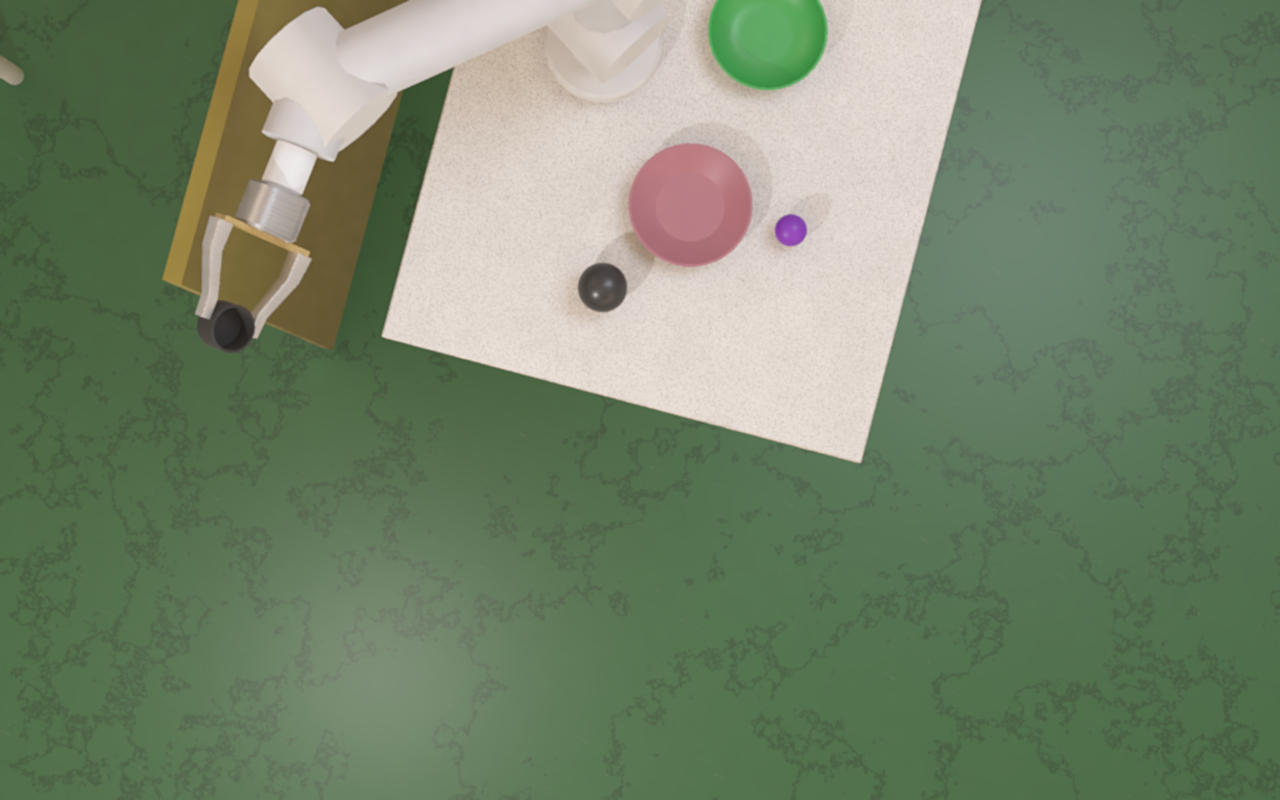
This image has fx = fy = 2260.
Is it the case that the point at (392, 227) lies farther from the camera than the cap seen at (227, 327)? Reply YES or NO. YES
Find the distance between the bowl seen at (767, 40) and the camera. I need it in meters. 2.59
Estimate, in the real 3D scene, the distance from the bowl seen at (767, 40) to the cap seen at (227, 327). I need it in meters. 0.72
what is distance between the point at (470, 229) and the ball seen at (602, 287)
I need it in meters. 0.18
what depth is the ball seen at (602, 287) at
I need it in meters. 2.52
